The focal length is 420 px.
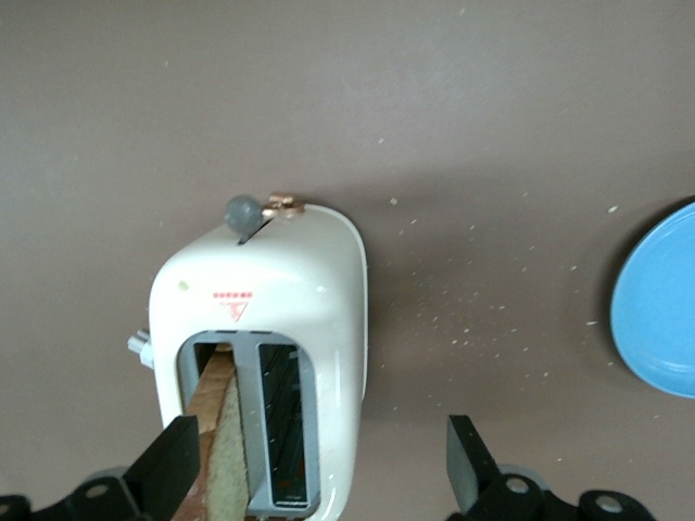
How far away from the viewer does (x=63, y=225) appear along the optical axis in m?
0.416

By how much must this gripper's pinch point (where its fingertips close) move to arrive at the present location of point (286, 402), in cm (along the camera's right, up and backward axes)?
(-3.7, -3.8, -14.3)

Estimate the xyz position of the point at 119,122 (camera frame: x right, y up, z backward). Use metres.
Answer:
(-0.212, 0.131, -0.383)

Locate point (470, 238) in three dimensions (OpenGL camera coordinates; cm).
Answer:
(11.2, 2.5, -39.2)

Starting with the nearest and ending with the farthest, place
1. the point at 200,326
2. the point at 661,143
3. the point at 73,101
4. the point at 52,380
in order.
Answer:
the point at 200,326
the point at 661,143
the point at 73,101
the point at 52,380

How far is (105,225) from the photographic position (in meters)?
0.413

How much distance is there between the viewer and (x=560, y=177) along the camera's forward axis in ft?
1.219

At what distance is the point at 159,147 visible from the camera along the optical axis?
1.270ft

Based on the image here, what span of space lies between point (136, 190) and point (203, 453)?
0.282 m

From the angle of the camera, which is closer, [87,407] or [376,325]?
[376,325]

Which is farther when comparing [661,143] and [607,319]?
[607,319]

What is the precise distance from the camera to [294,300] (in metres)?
0.246

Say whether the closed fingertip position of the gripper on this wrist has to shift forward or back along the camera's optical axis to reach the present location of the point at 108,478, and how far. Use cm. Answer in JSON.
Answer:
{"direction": "back", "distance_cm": 5.6}

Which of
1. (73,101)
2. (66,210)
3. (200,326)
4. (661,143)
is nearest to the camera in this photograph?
(200,326)

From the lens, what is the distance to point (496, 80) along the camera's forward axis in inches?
13.90

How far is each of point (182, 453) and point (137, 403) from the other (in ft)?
1.294

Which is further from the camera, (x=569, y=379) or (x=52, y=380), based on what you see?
(x=52, y=380)

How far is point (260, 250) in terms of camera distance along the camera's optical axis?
0.250m

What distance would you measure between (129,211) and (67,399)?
244mm

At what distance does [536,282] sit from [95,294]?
446mm

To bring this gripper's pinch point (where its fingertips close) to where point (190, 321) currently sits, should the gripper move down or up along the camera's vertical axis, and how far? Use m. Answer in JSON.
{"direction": "up", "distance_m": 0.028}

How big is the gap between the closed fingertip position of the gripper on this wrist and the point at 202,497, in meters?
0.092

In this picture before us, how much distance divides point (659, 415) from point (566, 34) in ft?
1.255

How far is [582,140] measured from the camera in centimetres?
36.1

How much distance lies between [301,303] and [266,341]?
36 mm

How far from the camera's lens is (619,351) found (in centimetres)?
38.7

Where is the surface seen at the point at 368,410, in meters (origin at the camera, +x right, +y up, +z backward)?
(0.019, -0.157, -0.453)
